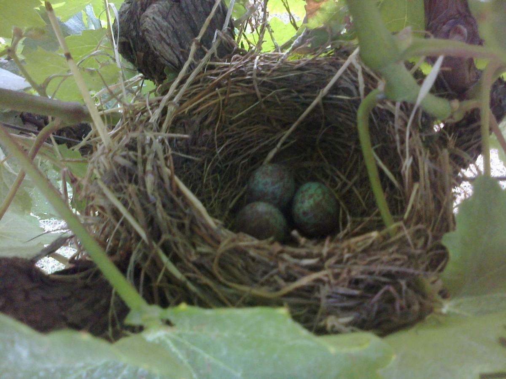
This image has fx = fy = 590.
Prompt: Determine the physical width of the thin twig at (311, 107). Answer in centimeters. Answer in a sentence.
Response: Measured across, the thin twig at (311, 107) comes to 0.2 centimeters.

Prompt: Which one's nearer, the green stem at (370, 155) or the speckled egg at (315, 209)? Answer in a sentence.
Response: Between the green stem at (370, 155) and the speckled egg at (315, 209), the one closer to the camera is the green stem.

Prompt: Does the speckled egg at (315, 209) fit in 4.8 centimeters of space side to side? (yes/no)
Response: Yes

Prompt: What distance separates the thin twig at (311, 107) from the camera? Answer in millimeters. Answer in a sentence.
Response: The distance from the camera to the thin twig at (311, 107) is 275 millimeters.

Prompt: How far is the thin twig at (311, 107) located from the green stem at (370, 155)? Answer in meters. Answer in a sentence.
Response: The thin twig at (311, 107) and the green stem at (370, 155) are 0.065 meters apart.

